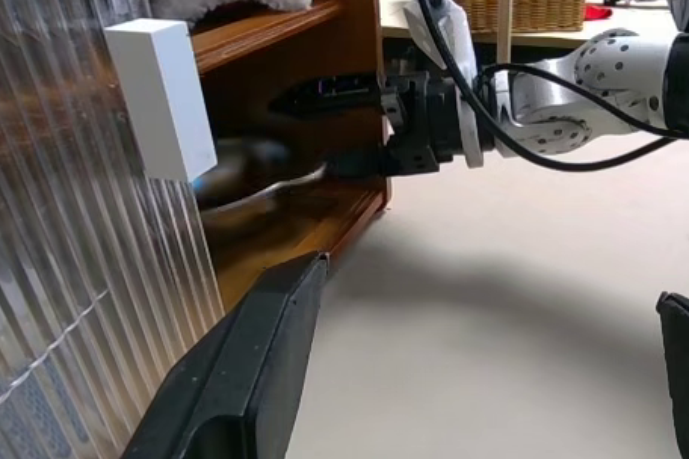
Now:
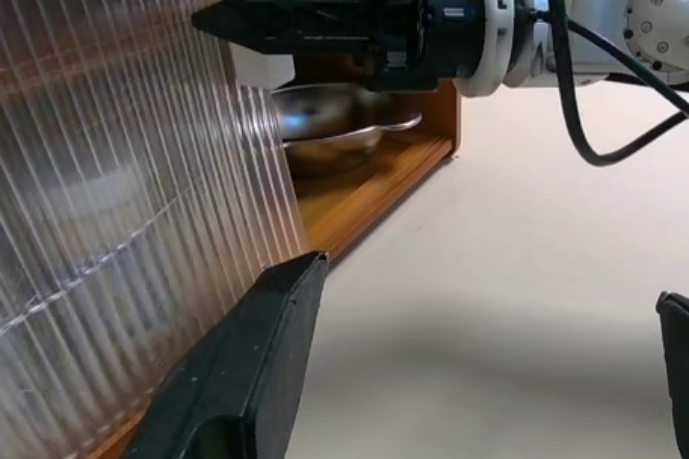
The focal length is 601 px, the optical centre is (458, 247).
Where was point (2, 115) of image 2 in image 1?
out of view
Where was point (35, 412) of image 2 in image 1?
out of view
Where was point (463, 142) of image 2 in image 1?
[393, 194]
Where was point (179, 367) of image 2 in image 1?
on the gripper
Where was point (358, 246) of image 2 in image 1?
hidden
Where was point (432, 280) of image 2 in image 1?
[380, 350]
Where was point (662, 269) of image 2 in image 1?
[616, 312]
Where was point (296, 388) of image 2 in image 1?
on the gripper
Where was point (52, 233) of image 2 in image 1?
out of view
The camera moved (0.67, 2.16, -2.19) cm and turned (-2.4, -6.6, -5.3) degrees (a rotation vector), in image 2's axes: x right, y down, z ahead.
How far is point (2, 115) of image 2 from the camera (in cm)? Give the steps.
Same point in image 1: out of view, so can't triangulate
Depth by eye ≈ 18.1 cm
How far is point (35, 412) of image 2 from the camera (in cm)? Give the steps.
Same point in image 1: out of view, so can't triangulate
Depth by eye ≈ 20.7 cm
